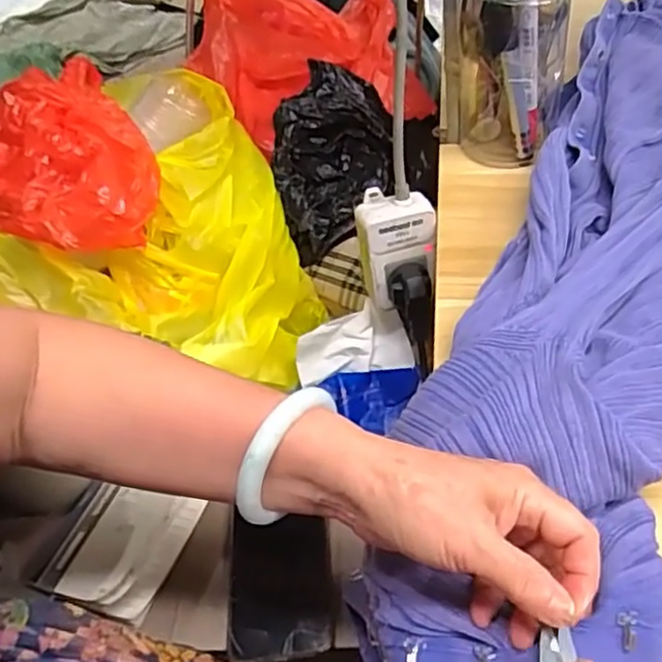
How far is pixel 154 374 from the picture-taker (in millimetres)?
343

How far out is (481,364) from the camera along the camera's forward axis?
0.379m

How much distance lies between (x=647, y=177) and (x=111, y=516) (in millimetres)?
499

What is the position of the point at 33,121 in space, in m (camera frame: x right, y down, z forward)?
(-0.238, -0.172, 0.575)

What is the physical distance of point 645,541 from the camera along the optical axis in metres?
0.313

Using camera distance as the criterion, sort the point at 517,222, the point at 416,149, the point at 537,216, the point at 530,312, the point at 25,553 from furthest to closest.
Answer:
the point at 416,149 > the point at 25,553 > the point at 517,222 > the point at 537,216 > the point at 530,312

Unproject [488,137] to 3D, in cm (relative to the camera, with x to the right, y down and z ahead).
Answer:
(13.9, -17.0, 56.8)

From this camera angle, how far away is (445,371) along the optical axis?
1.275 feet

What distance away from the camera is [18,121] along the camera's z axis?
589 mm

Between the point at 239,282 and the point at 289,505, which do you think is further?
the point at 239,282

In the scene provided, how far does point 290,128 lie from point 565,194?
321mm

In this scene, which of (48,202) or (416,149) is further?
(416,149)

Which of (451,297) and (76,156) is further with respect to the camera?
(76,156)

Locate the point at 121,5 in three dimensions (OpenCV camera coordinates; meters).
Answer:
(-0.734, -1.171, 2.471)

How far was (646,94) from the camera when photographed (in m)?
0.504

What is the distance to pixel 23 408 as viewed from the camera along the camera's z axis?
1.139ft

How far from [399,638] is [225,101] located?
543 mm

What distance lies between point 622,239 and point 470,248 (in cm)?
11.5

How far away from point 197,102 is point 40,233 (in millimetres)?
233

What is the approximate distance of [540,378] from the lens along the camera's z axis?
355mm

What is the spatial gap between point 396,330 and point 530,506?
312 mm

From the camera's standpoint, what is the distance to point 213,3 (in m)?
0.745

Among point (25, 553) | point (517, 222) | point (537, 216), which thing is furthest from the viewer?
point (25, 553)
